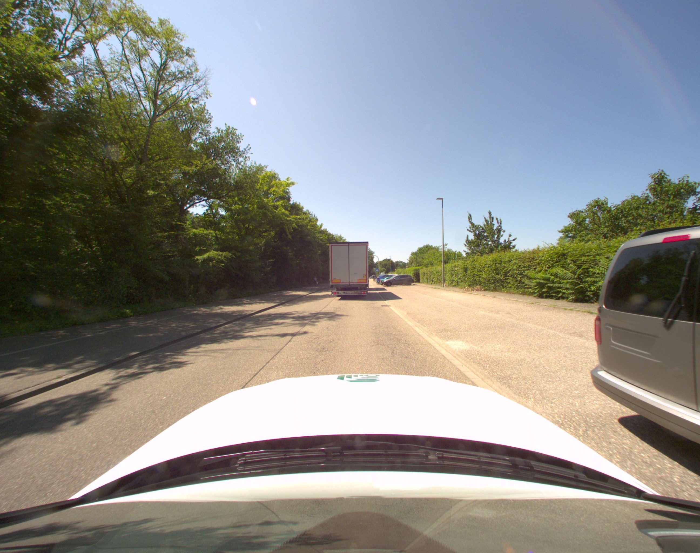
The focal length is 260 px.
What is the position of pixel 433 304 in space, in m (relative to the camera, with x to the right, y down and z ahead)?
(3.89, 1.44, 13.05)

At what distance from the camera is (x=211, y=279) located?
18935mm

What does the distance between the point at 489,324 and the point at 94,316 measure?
12887mm

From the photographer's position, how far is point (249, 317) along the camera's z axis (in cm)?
1097

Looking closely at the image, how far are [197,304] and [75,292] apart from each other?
500 centimetres

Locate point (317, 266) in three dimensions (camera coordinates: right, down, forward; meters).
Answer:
(-6.74, -1.49, 47.78)

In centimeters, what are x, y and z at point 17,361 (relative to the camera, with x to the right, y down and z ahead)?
(-634, 160, 492)

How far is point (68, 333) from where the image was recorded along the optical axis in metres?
7.17

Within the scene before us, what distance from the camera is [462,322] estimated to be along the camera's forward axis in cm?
788

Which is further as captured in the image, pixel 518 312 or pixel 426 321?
pixel 518 312

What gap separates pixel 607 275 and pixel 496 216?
912 inches

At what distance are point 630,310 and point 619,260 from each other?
0.53m

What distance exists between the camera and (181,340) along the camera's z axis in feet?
22.9

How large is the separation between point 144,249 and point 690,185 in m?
20.4

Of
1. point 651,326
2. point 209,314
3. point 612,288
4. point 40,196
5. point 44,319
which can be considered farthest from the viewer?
point 209,314

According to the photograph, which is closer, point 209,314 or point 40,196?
point 40,196

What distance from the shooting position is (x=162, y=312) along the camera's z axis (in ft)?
37.3

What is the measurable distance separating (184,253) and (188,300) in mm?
2715

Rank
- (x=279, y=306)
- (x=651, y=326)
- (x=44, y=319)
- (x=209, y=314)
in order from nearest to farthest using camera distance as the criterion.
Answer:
(x=651, y=326) → (x=44, y=319) → (x=209, y=314) → (x=279, y=306)

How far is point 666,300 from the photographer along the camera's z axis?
76.7 inches

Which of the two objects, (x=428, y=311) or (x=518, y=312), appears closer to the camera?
(x=518, y=312)

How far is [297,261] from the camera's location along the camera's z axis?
39305mm

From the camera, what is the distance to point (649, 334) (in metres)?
2.10
